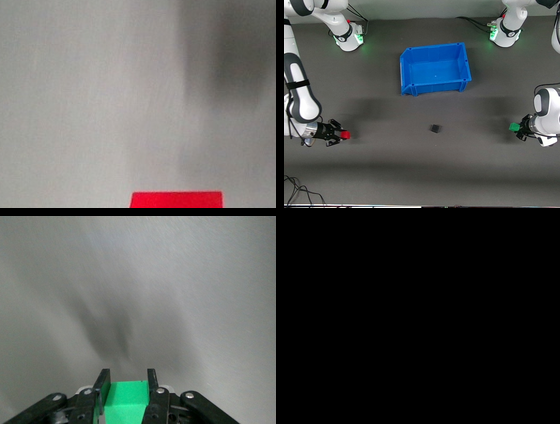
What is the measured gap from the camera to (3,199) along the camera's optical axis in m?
0.261

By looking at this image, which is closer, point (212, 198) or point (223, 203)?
point (212, 198)

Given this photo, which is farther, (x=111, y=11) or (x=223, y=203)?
(x=223, y=203)

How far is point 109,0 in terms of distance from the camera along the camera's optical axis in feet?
0.604

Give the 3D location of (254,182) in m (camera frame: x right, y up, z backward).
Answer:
(0.065, -0.044, -0.225)

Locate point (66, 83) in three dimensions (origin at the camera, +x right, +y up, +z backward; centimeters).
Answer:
(-3.4, 1.0, -21.0)

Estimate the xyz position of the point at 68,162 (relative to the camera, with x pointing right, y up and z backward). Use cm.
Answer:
(-3.8, -3.2, -23.6)

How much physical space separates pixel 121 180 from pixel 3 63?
8.8 centimetres

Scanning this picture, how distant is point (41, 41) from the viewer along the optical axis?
0.657 feet

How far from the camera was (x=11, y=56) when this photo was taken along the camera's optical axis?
0.207m

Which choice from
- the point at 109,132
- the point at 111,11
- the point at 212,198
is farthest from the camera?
the point at 109,132

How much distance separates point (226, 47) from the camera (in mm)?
186

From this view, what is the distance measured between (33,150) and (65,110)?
0.035m

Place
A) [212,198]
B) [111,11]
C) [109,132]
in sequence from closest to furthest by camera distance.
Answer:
[212,198]
[111,11]
[109,132]

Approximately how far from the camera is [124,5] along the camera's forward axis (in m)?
0.184

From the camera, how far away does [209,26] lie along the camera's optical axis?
182 mm

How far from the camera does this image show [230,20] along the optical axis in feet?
0.589

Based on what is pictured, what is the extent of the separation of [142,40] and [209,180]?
9.0 cm

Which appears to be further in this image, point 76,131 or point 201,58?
point 76,131

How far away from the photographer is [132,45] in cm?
19.3

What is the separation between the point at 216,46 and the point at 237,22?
0.047 ft

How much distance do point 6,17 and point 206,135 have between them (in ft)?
0.362

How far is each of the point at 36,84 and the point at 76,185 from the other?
66 mm
